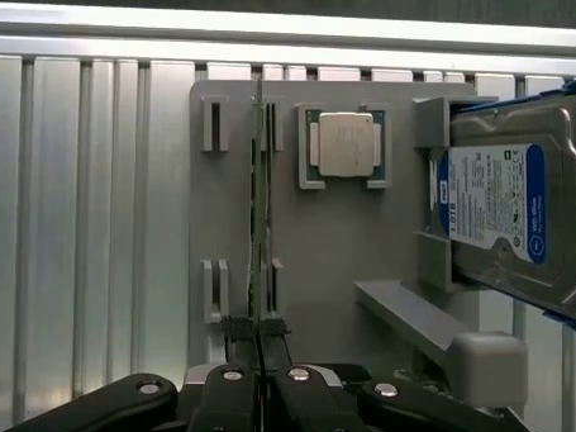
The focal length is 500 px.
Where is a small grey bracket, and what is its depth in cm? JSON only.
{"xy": [214, 104], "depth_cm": 33.3}
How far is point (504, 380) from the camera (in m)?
0.211
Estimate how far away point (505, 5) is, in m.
1.282
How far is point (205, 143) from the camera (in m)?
0.325
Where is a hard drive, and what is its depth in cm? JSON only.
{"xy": [536, 176], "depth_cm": 24.1}
